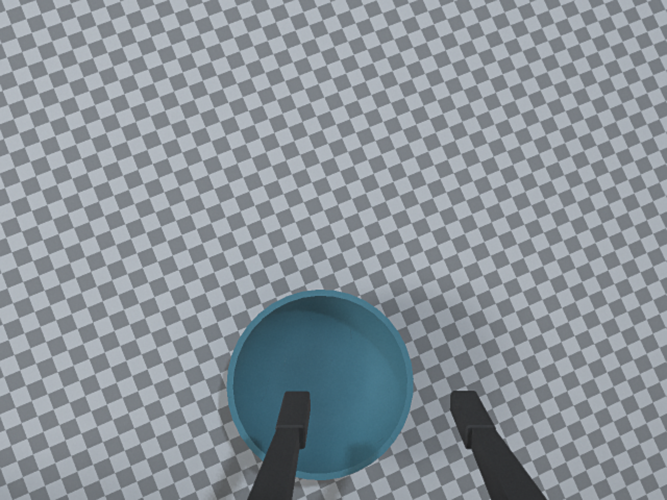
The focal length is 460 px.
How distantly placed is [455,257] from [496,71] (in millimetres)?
113

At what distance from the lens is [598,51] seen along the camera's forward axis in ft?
0.897

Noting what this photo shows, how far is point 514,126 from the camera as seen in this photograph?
0.266 metres

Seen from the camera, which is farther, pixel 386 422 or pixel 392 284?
pixel 392 284

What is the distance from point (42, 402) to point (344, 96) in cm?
23.2

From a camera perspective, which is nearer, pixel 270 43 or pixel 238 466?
pixel 238 466

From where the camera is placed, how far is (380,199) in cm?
25.8

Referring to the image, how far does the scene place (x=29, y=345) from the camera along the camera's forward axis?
24.1cm

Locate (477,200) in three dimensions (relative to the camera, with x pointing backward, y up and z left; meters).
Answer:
(-0.261, 0.028, -0.082)

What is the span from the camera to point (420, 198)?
0.852 ft

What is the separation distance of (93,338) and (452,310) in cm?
19.5

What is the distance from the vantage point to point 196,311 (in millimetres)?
247

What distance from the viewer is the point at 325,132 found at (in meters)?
0.260

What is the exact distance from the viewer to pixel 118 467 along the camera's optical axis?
0.782ft

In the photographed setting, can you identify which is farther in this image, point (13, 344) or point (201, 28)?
point (201, 28)

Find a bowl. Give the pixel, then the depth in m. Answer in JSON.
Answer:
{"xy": [336, 373], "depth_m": 0.245}

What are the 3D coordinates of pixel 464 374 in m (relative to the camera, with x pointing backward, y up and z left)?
(-0.253, -0.069, -0.072)

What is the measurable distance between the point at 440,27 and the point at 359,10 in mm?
49
